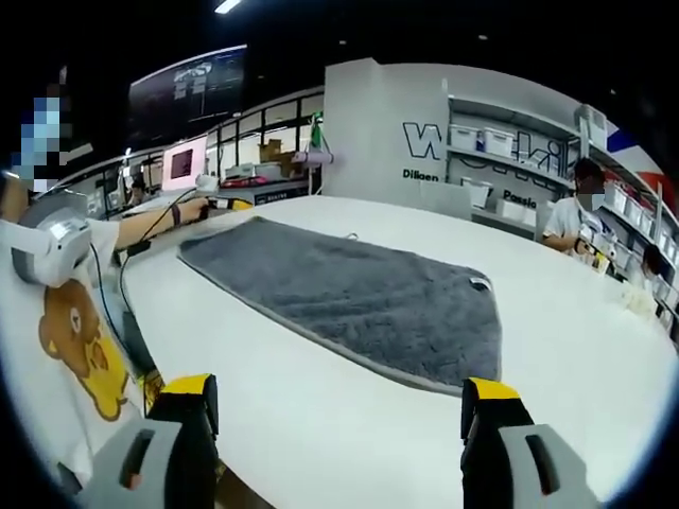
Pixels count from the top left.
Q1. please estimate depth for the grey towel at pixel (350, 296)
A1. approx. 0.331 metres

Q2. Of the surface at (380, 251) and the wide white table at pixel (350, 424), which one is farther from the camera?
A2. the surface at (380, 251)

Q3. Let me know the depth of the surface at (439, 438).
A3. approx. 0.142 metres

Q4. Need depth of the surface at (345, 135) from the camera.
A4. approx. 2.566 metres

Q5. Let me check the distance from the wide white table at pixel (350, 424) to the grey towel at pixel (350, 296).
A5. approx. 0.194 metres

Q6. Could you estimate how far the surface at (484, 299) is from the camera?
A6. approx. 0.319 metres

